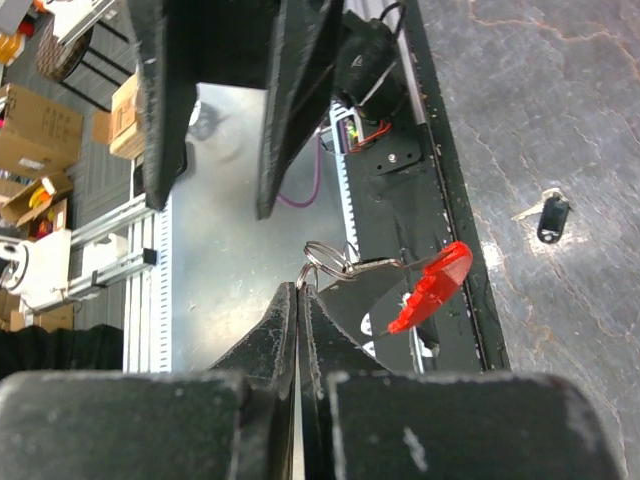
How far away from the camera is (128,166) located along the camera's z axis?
2342 millimetres

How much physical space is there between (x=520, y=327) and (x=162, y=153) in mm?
391

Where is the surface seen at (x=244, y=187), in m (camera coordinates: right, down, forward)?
(-0.120, -0.083, 0.680)

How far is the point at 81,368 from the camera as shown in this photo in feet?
3.20

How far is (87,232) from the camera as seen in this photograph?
0.88m

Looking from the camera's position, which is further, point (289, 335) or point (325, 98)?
point (325, 98)

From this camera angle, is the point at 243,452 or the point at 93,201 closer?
the point at 243,452

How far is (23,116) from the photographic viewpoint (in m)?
2.53

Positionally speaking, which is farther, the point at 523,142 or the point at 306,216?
the point at 306,216

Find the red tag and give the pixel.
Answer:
(430, 284)

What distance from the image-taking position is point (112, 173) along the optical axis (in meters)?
2.42

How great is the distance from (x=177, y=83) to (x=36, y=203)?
296.9 cm

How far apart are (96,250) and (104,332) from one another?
0.30m

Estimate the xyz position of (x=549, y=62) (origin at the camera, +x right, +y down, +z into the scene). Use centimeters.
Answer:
(25.0, -19.4, 47.6)

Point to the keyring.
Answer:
(329,261)

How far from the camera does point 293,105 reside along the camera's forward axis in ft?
0.53

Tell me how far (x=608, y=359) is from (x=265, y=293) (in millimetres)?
398

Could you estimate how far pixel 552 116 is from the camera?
1.515ft

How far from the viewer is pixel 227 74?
0.21 m
